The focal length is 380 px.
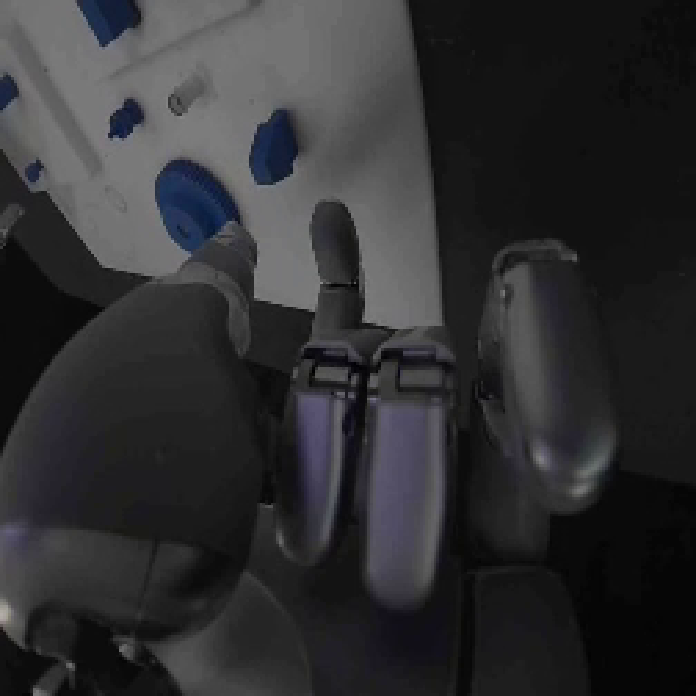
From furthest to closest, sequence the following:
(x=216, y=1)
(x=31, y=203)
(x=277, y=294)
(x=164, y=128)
(x=31, y=203), (x=277, y=294), (x=164, y=128), (x=216, y=1)

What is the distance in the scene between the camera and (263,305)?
289mm

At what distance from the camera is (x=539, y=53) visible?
0.101m

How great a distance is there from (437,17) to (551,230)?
0.276 feet

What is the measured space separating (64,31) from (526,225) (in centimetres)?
25.4

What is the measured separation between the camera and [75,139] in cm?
19.8

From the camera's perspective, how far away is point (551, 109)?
0.371 ft

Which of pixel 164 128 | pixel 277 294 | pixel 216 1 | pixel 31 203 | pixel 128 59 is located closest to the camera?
pixel 216 1

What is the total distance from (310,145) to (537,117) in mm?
94

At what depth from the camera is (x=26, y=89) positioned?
16.5 centimetres

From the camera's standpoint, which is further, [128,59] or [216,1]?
[128,59]

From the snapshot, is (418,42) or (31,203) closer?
(418,42)

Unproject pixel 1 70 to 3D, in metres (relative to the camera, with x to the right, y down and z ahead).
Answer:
(-0.238, -0.155, 0.157)

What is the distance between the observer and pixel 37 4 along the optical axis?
126 mm

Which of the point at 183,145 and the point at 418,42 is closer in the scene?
the point at 418,42

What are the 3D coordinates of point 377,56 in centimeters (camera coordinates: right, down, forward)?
(1.3, -8.1, 11.7)

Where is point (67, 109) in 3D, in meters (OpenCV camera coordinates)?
(-0.188, -0.131, 0.186)

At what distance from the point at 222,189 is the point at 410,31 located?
0.429ft

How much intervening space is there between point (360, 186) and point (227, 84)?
0.071 meters

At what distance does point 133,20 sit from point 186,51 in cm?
2.7

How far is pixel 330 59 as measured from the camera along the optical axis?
0.123m

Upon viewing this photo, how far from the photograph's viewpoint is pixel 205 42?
0.131 meters

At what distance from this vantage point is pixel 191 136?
176 millimetres
